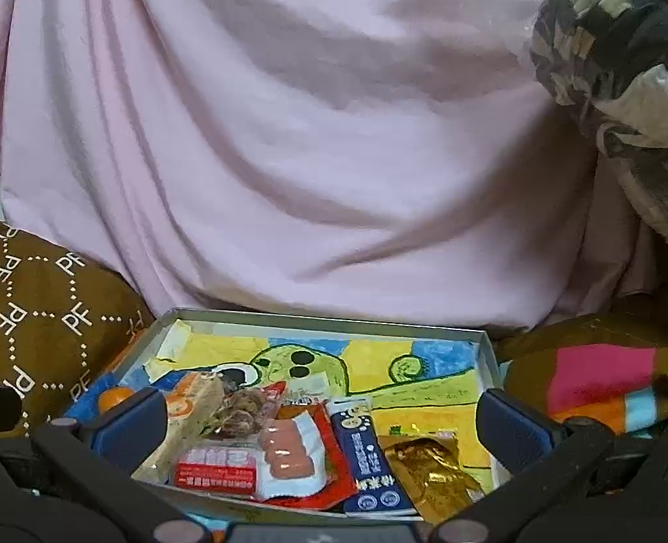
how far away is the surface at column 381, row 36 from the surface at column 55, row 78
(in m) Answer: 0.412 m
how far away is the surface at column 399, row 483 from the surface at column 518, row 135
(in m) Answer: 0.396 m
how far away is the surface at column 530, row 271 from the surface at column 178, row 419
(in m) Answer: 0.402 m
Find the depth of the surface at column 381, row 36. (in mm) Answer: 508 mm
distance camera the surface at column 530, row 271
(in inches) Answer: 20.6 in
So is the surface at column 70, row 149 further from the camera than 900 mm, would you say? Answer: no
